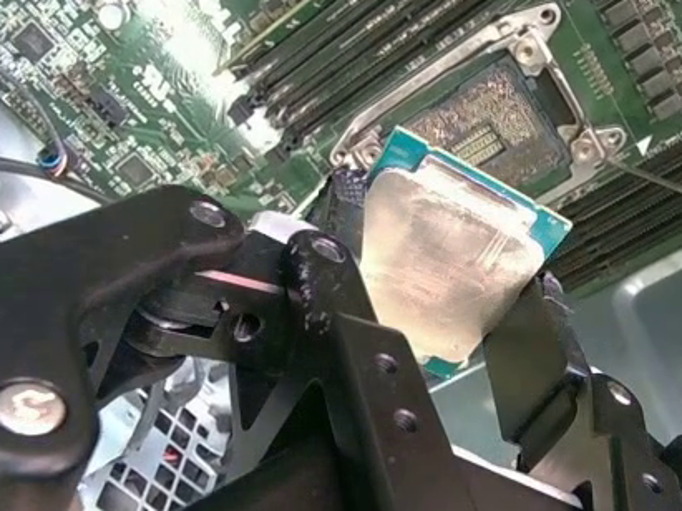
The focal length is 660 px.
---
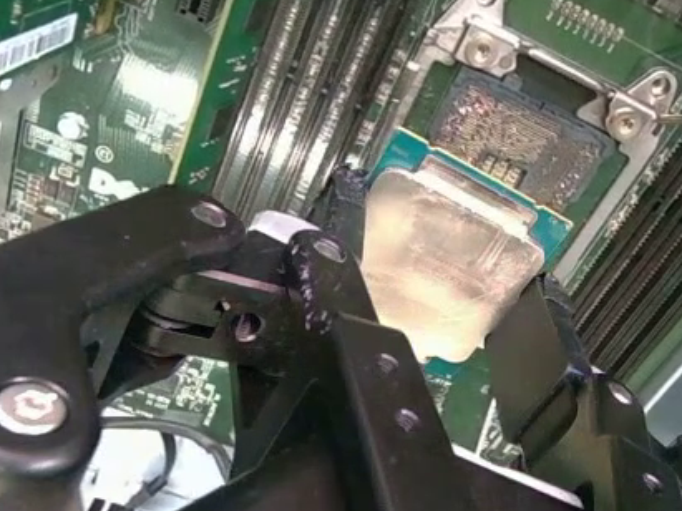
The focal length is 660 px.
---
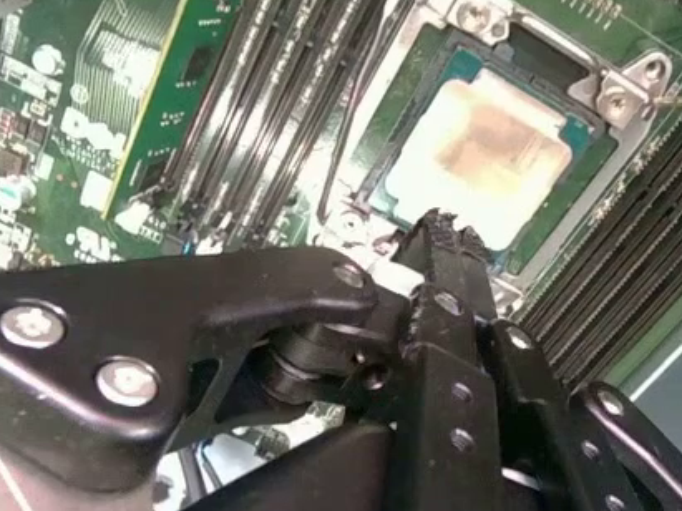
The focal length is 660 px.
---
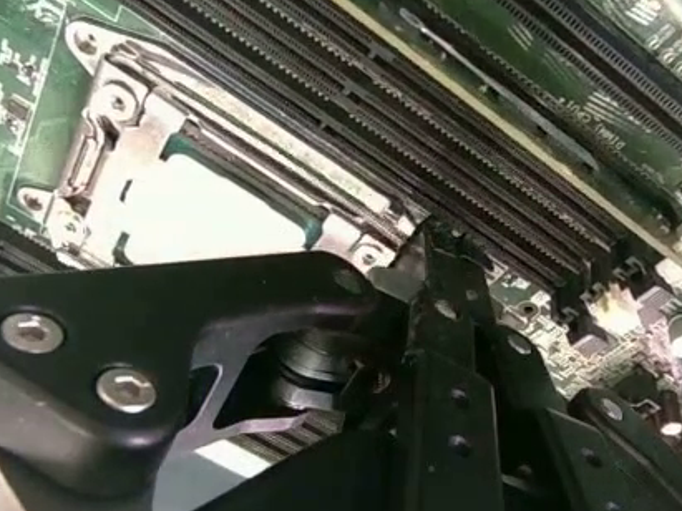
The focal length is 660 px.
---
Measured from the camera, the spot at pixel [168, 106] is 155 millimeters away.
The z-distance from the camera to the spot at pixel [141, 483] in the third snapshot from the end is 286 millimeters.
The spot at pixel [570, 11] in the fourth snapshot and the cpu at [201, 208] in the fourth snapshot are 96 millimeters apart.
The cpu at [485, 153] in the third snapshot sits 185 millimeters from the camera.
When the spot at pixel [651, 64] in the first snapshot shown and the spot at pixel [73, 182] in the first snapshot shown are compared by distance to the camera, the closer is the spot at pixel [651, 64] in the first snapshot shown.
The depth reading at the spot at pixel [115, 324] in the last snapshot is 79 millimeters.
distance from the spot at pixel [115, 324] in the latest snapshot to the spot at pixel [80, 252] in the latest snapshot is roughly 122 millimeters
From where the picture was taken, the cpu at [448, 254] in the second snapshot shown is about 144 millimeters away.
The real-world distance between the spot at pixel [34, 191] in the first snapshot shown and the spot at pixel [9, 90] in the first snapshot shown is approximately 52 millimeters.
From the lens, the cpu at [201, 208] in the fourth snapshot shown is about 168 millimeters away.
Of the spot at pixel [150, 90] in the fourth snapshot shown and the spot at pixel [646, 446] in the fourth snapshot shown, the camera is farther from the spot at pixel [150, 90] in the fourth snapshot shown.
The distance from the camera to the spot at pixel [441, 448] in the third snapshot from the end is 76 millimeters.
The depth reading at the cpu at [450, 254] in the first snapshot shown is 144 millimeters.
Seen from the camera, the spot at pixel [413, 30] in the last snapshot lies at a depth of 134 millimeters.
